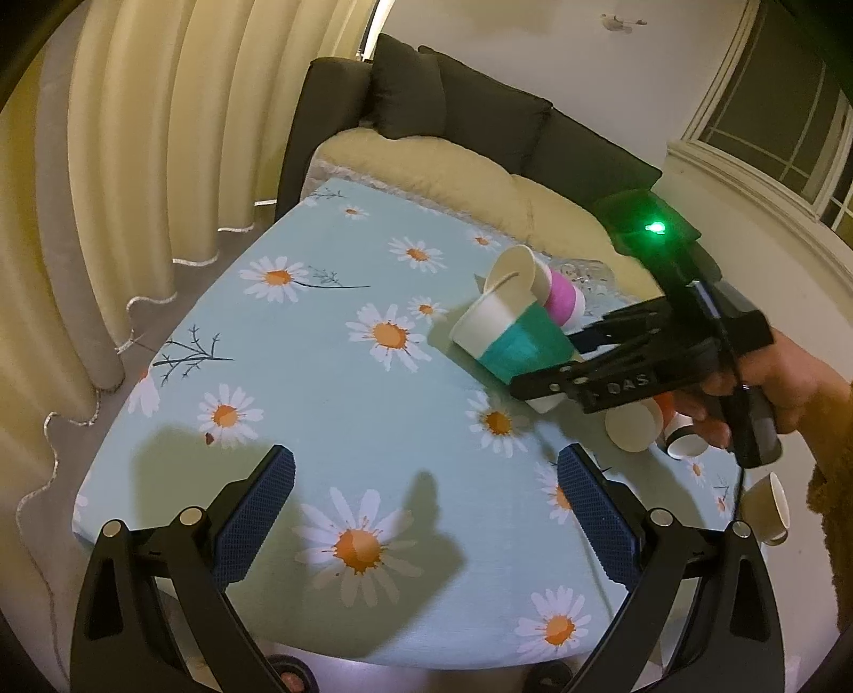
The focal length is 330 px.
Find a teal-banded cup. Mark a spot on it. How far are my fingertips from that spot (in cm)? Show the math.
Where the fingertips would meet: pixel (428, 443), depth ≈ 13.1 cm
Teal-banded cup: pixel (511, 335), depth ≈ 22.7 cm
Forward = object depth − fingertip depth = 22.7 − 13.1 = 9.6 cm
Right of the fingertips ≈ 5.8 cm
Down from the fingertips ≈ -5.0 cm
Distance = √(forward² + right² + down²) = √(9.6² + 5.8² + (-5.0)²) = 12.3 cm
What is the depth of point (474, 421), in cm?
22.6
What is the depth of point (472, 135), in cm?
97.3
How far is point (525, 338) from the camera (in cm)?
22.7
